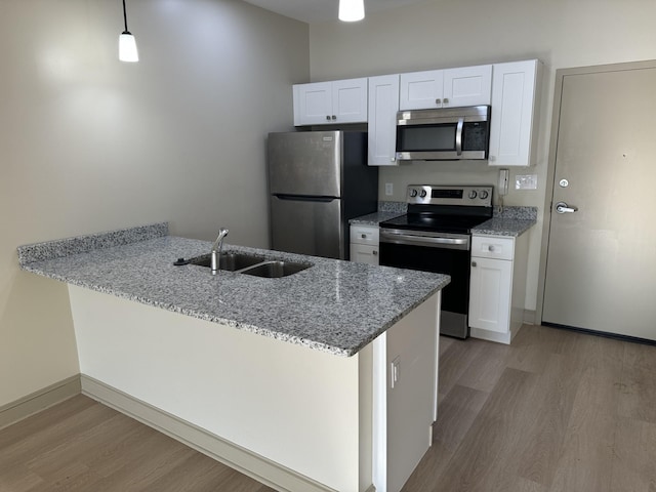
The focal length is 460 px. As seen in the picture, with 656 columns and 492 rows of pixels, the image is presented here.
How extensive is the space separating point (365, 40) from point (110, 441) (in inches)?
146

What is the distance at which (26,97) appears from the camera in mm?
2424

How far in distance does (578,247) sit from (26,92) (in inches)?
150

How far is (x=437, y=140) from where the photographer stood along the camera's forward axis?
11.8 ft

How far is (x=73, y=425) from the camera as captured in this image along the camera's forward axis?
2547mm

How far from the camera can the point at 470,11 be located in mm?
3701

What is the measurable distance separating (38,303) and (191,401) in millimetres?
1110

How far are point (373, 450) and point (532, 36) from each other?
322 centimetres

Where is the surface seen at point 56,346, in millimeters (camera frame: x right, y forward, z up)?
(-1609, 2754, -599)

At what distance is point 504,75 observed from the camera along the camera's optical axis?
331cm

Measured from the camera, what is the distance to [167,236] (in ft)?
10.6

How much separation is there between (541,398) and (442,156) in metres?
1.84

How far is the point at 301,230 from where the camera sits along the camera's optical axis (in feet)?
13.2

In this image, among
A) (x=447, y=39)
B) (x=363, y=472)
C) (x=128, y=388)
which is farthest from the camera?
(x=447, y=39)

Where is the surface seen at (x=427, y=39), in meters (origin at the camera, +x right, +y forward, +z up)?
(0.84, 3.92, 1.74)

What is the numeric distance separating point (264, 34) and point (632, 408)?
377 cm

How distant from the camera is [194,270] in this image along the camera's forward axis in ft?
7.64

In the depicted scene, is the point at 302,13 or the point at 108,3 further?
the point at 302,13

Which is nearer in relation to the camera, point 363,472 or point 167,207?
point 363,472

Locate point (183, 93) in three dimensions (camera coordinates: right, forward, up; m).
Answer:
(-1.02, 3.29, 1.08)

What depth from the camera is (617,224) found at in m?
3.43

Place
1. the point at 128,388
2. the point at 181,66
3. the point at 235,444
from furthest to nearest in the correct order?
the point at 181,66 > the point at 128,388 > the point at 235,444

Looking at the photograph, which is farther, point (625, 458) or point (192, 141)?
point (192, 141)
